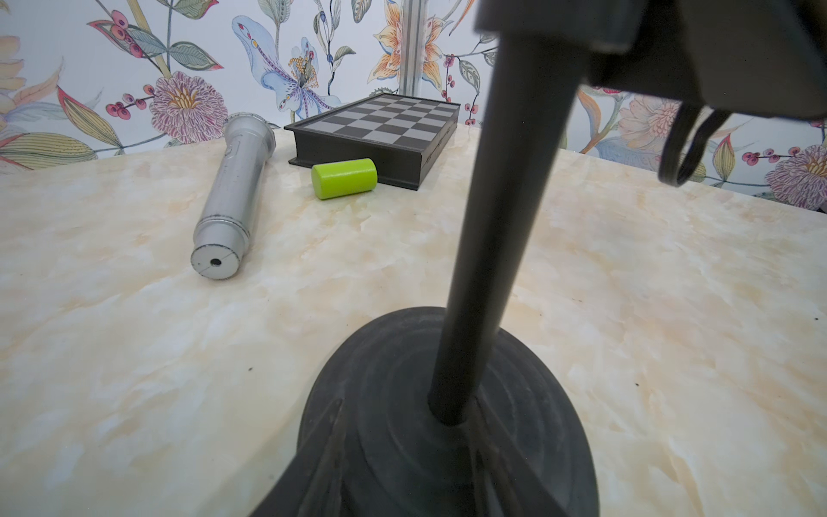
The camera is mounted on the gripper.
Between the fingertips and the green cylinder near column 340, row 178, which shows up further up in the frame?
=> the green cylinder near column 340, row 178
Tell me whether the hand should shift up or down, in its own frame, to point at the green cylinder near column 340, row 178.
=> up
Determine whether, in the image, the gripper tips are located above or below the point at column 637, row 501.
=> above
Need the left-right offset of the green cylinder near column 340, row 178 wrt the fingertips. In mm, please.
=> left 64
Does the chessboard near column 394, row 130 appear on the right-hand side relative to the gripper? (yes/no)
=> no
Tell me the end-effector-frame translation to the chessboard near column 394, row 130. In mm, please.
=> left 18; up 52; forward 319
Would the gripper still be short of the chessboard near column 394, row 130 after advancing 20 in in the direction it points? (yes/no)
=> no
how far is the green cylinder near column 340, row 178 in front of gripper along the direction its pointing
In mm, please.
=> 205
